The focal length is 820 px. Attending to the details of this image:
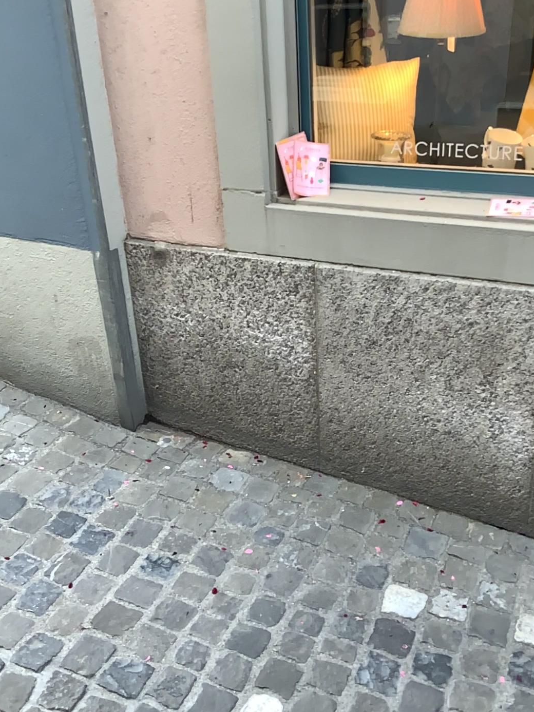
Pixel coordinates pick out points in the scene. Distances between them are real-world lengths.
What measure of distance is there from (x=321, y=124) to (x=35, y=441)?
4.22 ft

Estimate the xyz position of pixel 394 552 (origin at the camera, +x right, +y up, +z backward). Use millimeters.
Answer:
(341, -528, -2177)

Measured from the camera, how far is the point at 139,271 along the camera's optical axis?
2.47 m

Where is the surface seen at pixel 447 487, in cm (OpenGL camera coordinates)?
(51, -37, -229)

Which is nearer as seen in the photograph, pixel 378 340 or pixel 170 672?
pixel 170 672

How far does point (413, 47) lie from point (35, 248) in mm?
1265

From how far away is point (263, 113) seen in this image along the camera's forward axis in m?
2.09

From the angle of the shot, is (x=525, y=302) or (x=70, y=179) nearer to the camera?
(x=525, y=302)

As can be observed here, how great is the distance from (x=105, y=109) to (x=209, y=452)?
1.05 metres

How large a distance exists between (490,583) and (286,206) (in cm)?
112

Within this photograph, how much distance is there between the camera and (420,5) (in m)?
2.04

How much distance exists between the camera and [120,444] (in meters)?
2.57

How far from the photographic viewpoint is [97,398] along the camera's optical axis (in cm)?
267

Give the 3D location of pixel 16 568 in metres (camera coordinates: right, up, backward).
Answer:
(-0.64, -0.54, -2.10)

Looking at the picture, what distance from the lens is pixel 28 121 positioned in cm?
231

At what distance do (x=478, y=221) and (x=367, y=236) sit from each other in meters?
0.29

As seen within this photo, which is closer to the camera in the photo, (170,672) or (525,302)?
(170,672)

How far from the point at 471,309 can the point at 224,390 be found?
83 centimetres

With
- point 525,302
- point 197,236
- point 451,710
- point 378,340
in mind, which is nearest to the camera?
point 451,710

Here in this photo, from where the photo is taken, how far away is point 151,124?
2.25 m

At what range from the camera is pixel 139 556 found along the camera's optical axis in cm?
216

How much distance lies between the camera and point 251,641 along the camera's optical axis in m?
1.91

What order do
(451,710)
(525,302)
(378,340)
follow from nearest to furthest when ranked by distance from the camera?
(451,710)
(525,302)
(378,340)
